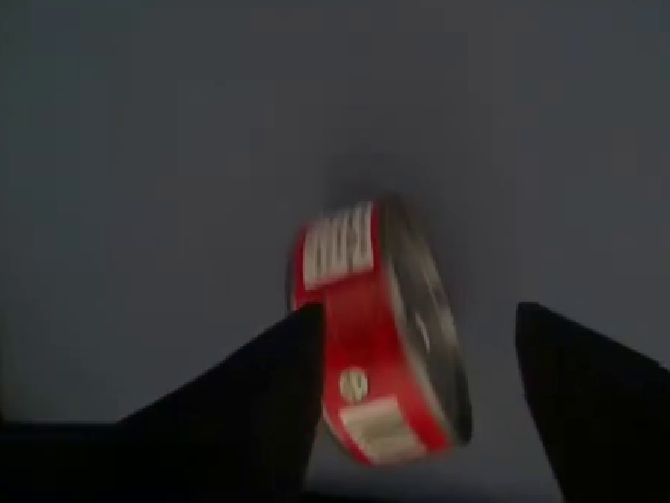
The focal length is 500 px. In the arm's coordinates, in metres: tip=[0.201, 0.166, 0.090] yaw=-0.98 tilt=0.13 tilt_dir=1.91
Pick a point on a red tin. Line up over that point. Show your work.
Red tin: pixel (374, 330)
Where the gripper would land: (429, 207)
Offset right in the image ≈ -0.013 m
Offset up in the image ≈ -0.010 m
Image right, in the arm's axes = (cos(yaw), sin(yaw)) = (cos(-0.98), sin(-0.98)) = (0.557, -0.830)
Image up, in the arm's axes = (-sin(yaw), cos(yaw)) = (0.830, 0.557)
Move = offset right · image right + offset up · image up = -0.013 · (0.557, -0.830) + (-0.010) · (0.830, 0.557) = (-0.016, 0.005) m
New position = tip + move = (0.201, 0.166) + (-0.016, 0.005) = (0.185, 0.171) m
Length of the move = √((-0.016)² + 0.005²) = 0.017 m
Already lined up (within 0.02 m)? 0.017 < 0.02, so yes
